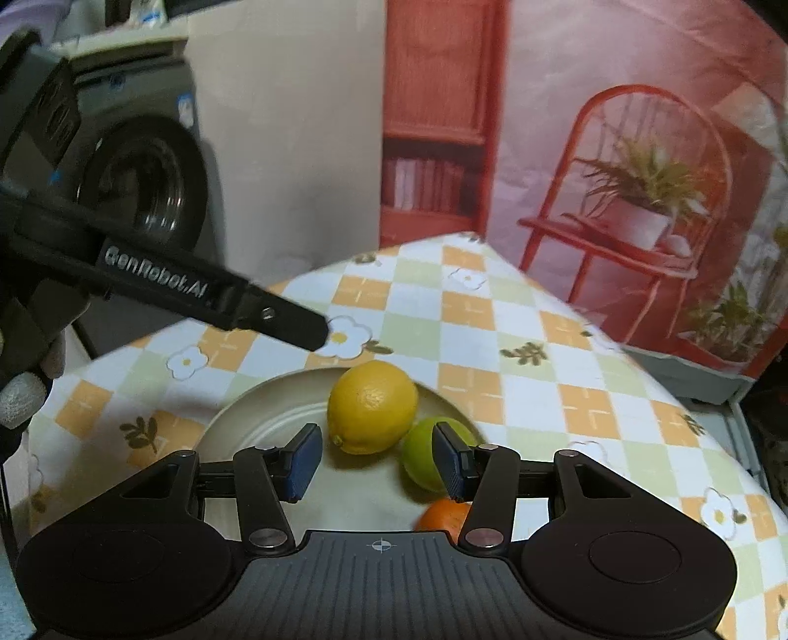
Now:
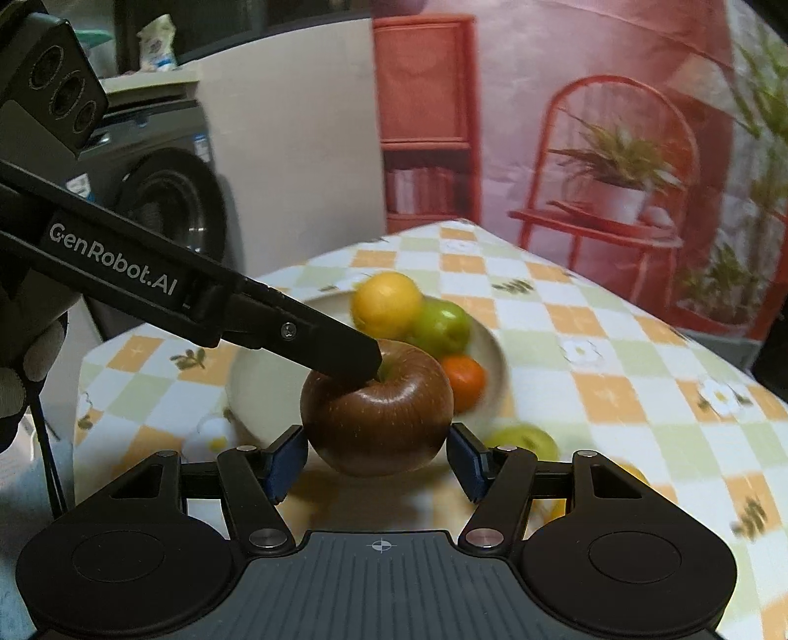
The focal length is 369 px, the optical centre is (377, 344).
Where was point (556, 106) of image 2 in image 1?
[589, 110]
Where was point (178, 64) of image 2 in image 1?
[167, 18]
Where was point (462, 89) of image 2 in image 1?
[485, 76]
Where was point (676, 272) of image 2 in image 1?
[684, 303]
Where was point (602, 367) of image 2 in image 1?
hidden
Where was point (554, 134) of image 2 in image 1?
[583, 141]
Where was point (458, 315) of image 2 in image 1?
hidden
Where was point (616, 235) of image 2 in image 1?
[630, 258]
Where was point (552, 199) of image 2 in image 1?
[568, 211]
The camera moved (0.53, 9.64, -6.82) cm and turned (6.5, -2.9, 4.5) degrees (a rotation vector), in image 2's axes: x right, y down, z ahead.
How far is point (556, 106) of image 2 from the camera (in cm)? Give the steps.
Same point in image 1: (589, 110)
Lens distortion: too large to triangulate
Depth ≈ 55.9 cm
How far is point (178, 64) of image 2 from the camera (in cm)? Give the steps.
Same point in image 1: (167, 18)
Lens distortion: too large to triangulate
Depth ≈ 88.6 cm
